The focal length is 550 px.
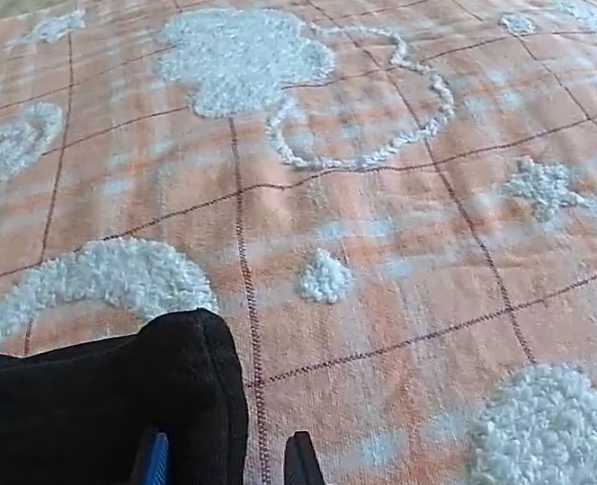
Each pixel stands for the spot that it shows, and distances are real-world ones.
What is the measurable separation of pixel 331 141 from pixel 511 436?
0.445 feet

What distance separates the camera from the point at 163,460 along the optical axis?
0.331 feet

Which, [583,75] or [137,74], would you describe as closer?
[583,75]

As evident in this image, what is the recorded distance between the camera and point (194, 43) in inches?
12.00

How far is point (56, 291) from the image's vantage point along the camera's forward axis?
0.590ft

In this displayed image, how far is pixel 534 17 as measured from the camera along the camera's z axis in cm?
30.3

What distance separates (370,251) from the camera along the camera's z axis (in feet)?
0.591

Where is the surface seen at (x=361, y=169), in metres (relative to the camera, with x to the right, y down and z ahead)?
(0.024, -0.028, 0.209)

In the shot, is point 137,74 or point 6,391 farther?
point 137,74

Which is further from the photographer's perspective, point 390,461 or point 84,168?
point 84,168

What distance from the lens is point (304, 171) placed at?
0.210m

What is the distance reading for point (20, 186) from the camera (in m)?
0.229

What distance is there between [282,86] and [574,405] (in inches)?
7.45

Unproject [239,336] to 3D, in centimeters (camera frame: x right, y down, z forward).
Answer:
(-1.7, 2.7, 15.9)

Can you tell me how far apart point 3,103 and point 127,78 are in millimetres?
84

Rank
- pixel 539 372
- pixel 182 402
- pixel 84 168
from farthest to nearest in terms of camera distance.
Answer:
pixel 84 168 → pixel 539 372 → pixel 182 402

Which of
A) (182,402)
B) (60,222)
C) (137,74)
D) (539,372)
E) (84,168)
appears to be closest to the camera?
(182,402)

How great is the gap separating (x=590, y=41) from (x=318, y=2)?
169 millimetres

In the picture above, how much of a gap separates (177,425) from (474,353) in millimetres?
85

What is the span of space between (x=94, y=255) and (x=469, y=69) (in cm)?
19.6

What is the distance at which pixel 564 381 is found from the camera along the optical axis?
0.459 feet

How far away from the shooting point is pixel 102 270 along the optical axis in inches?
7.24

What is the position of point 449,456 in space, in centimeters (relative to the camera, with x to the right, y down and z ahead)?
(3.9, 5.3, 12.9)
